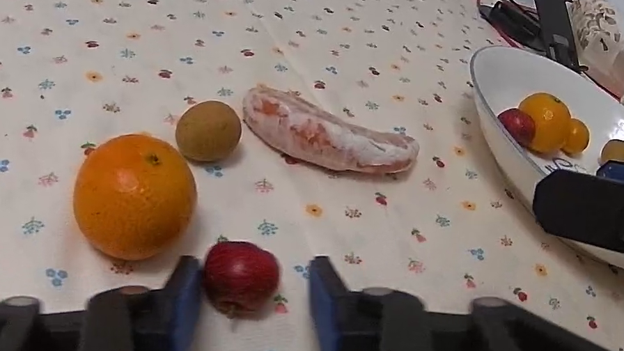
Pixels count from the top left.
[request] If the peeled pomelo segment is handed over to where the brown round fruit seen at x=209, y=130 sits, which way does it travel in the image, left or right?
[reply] Left
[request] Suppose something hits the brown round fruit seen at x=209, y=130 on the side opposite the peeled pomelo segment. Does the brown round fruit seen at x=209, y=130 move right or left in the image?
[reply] Right
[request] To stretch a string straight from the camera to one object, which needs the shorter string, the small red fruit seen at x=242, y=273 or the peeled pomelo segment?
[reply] The small red fruit
